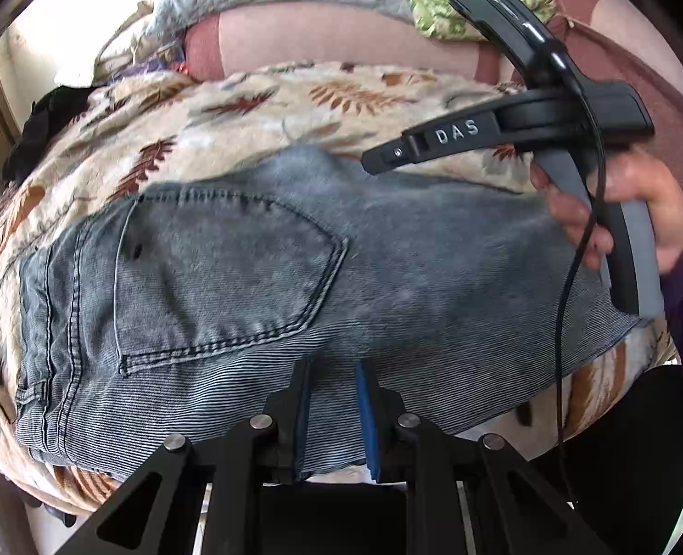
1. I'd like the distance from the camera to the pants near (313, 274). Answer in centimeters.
15.5 centimeters.
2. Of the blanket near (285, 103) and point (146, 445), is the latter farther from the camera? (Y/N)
N.
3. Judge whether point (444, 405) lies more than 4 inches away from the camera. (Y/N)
Y.
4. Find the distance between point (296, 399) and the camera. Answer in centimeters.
8.6 centimeters.
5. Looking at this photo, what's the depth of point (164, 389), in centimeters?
10.5 centimeters.
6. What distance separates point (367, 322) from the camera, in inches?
5.6 inches.
